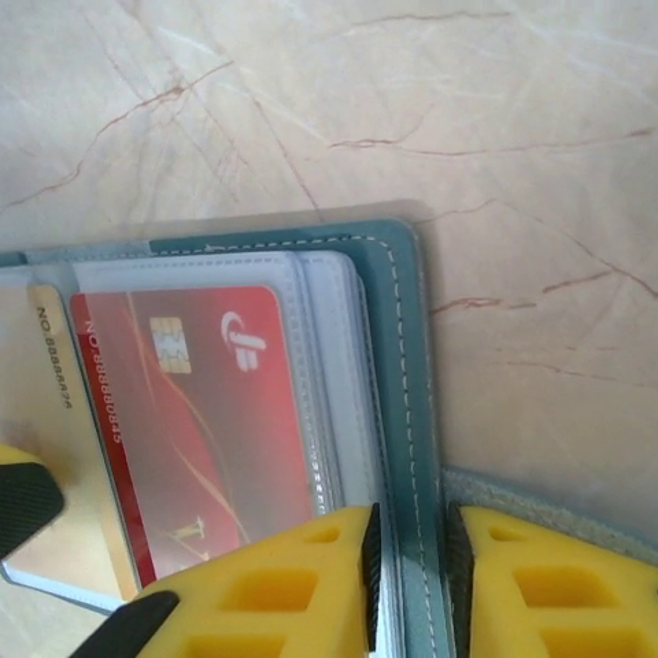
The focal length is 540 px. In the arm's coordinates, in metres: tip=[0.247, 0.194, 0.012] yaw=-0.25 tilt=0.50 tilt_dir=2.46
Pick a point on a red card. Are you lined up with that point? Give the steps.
Red card: pixel (188, 369)
Where the gripper would land: (414, 534)
Error right in the picture ≈ -0.045 m
Error up in the picture ≈ 0.026 m
Picture right, in the arm's axes = (cos(yaw), sin(yaw)) = (cos(-0.25), sin(-0.25)) = (0.969, -0.247)
Picture up, in the arm's axes = (-sin(yaw), cos(yaw)) = (0.247, 0.969)
Move = error right * picture right + error up * picture up = -0.045 * (0.969, -0.247) + 0.026 * (0.247, 0.969) = (-0.037, 0.036) m
Goal = tip + move = (0.247, 0.194) + (-0.037, 0.036) = (0.210, 0.230) m
Length of the move = sqrt((-0.037)^2 + 0.036^2) = 0.052 m
Lined up (within 0.02 m)? 0.052 >= 0.02, so no
